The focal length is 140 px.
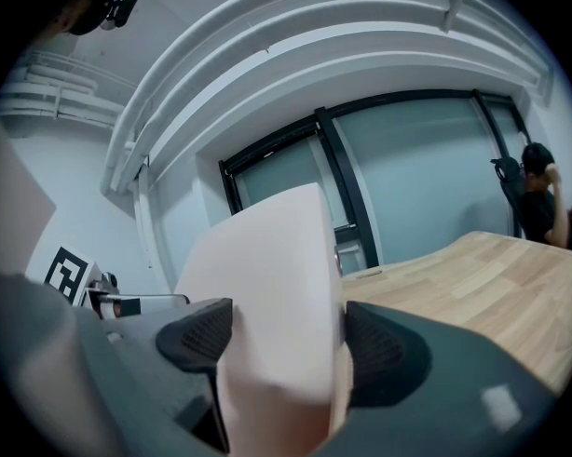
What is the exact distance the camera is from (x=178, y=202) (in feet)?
3.373

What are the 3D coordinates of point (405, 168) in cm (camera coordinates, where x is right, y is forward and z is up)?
(83.5, 76.7, 42.3)

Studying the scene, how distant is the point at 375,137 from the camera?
813 millimetres

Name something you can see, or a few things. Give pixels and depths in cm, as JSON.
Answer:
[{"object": "folder", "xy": [272, 283], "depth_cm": 9.0}]

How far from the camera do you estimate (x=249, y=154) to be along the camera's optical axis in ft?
3.483

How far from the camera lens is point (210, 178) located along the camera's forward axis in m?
1.006

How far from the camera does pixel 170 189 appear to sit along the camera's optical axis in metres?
1.073

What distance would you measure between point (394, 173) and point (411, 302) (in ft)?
2.871

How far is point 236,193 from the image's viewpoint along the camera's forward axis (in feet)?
3.799

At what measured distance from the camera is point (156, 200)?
115.7 cm

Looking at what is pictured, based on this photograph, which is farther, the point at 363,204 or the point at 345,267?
the point at 345,267

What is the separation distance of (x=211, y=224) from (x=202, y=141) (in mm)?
643

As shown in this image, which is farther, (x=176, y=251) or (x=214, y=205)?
(x=176, y=251)

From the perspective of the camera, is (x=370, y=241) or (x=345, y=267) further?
(x=345, y=267)

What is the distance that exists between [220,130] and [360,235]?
46.25 inches

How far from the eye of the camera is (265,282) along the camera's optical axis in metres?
0.093

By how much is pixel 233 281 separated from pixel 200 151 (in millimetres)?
1191

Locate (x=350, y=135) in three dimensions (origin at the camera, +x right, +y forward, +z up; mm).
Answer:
(472, 873, 687)
